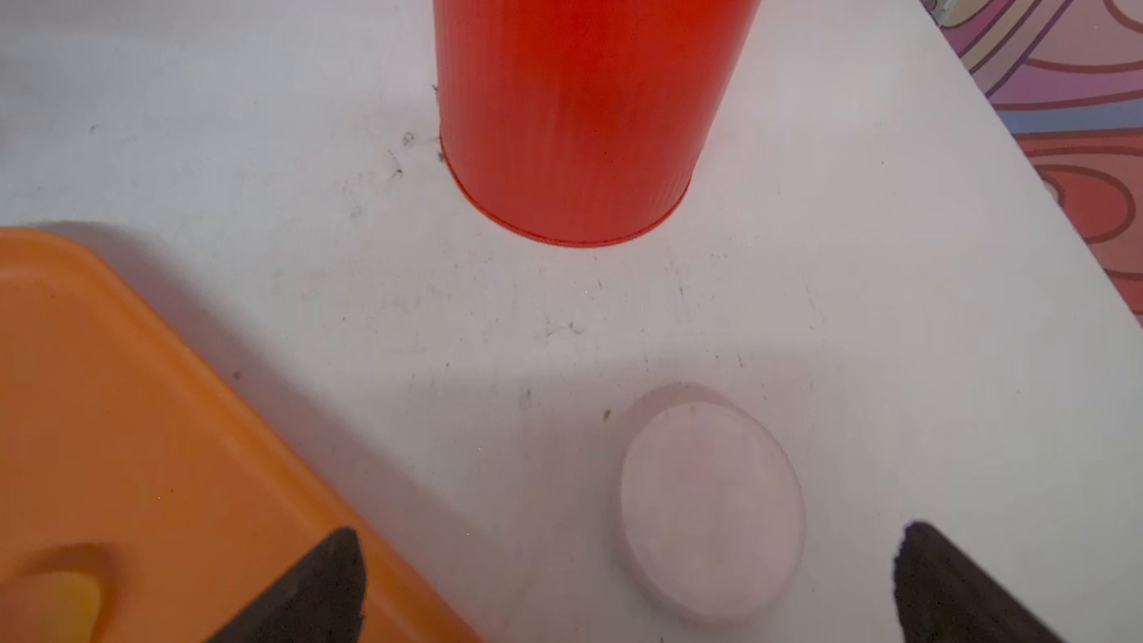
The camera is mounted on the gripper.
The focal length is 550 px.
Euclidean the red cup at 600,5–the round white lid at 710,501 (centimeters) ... 12.7
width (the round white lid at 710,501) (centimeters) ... 5.5
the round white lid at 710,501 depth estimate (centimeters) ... 15.6
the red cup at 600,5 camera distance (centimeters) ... 13.3
